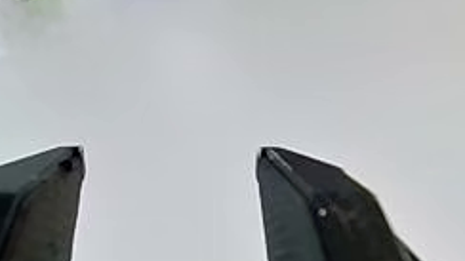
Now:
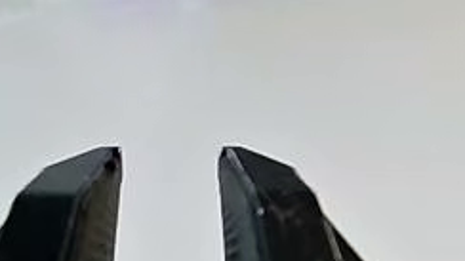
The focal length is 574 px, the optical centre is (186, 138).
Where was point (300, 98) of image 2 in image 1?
[302, 19]
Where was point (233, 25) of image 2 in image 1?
out of view
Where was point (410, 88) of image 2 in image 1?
out of view
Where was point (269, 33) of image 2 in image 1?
out of view
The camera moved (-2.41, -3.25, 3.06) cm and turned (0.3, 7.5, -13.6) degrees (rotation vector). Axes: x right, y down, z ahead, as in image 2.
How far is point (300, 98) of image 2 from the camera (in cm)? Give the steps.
In image 1: (302, 19)
Lens distortion: small
With the camera's turn undone = (302, 19) rotated by (-0.3, -7.5, 13.6) degrees = (250, 46)
Disparity in y = 46 - 98 = -52 px
Pixels from centre = 46 - 138 = -92 px
Depth = (focal length × move down - pixels from centre × move ahead) / disparity = (574 × (-3.25) - (-92) × 3.06) / (-52) = (-1865.5 - (-281.52)) / (-52) = -1583.98 / (-52) = 30.5 cm
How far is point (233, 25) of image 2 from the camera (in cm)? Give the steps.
In image 1: out of view, so can't triangulate
Depth ≈ 41.5 cm
